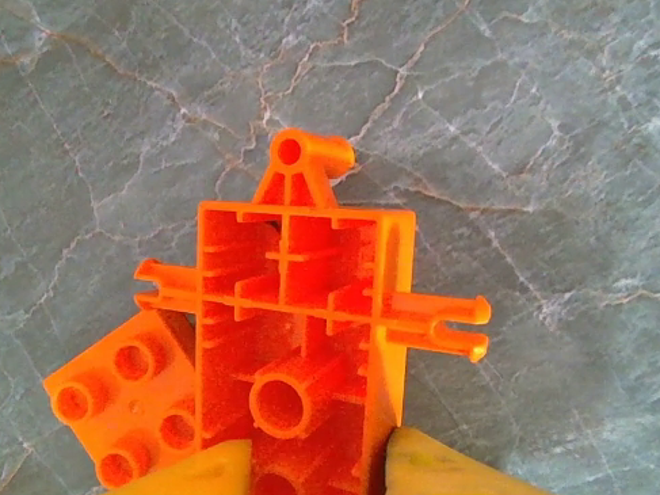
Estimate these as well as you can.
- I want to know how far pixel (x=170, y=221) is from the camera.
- roughly 11.3 centimetres
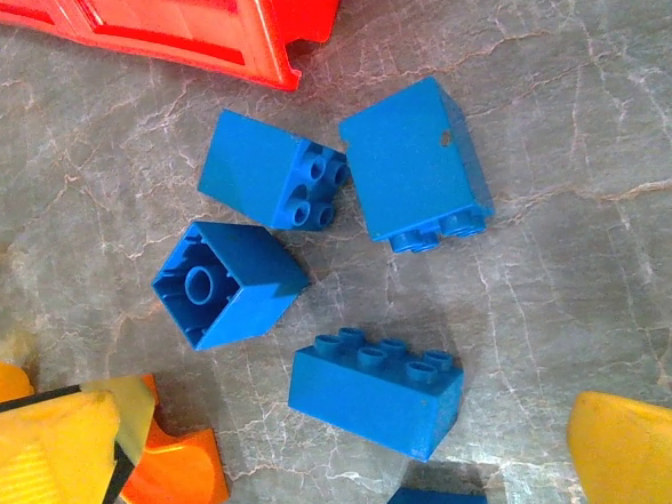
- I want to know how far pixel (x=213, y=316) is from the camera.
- roughly 16.1 centimetres
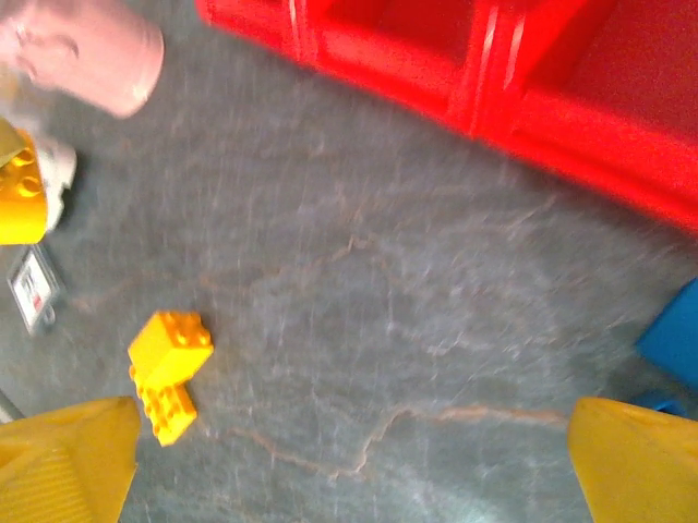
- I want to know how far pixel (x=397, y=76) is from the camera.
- roughly 20.7 centimetres
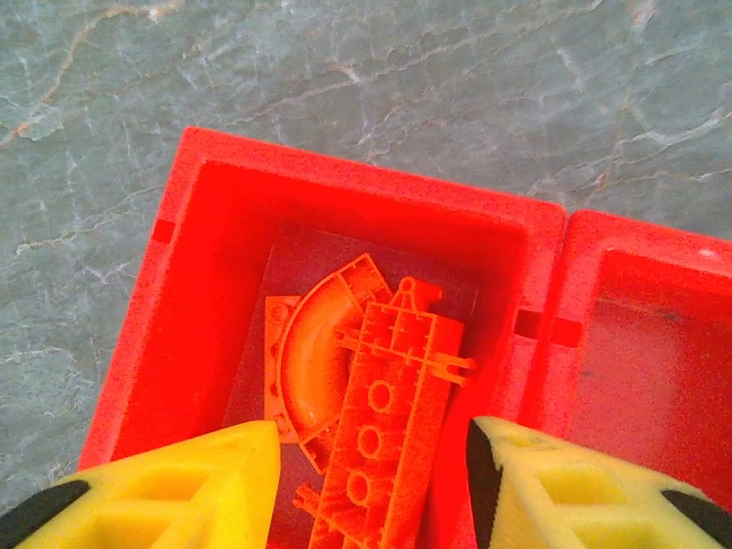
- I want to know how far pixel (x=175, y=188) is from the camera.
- roughly 14.0 centimetres
